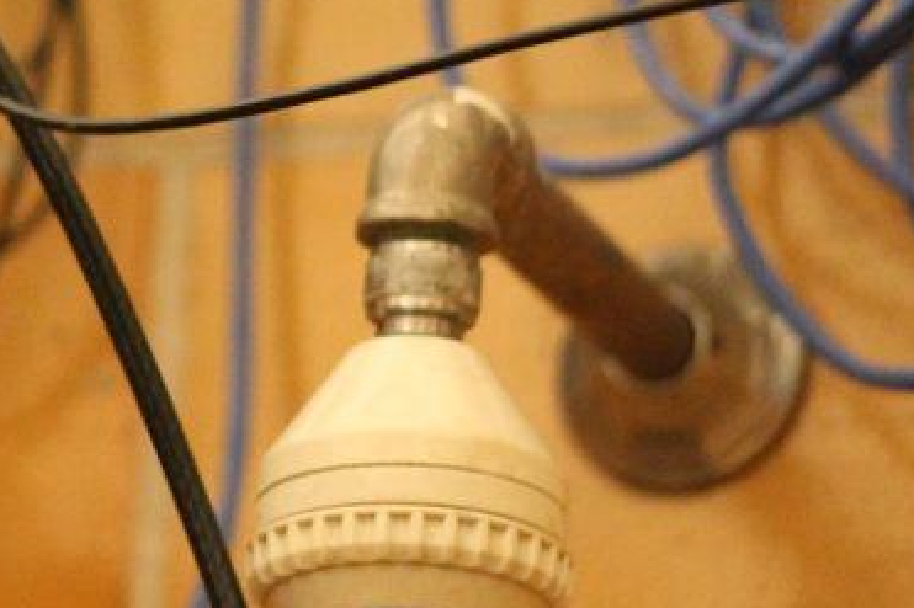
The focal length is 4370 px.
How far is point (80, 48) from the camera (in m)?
1.185
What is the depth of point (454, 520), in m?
0.883
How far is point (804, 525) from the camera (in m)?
1.104
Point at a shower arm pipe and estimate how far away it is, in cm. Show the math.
Location: (513, 217)
Edges: (370, 161), (693, 355)
Size in the image = √((693 − 370)² + (355 − 161)²) = 377 px
Real size ≈ 8.3 cm
Distance = focal length × real size ÷ size in the image = 4370 × 8.3 ÷ 377 = 96.2 cm
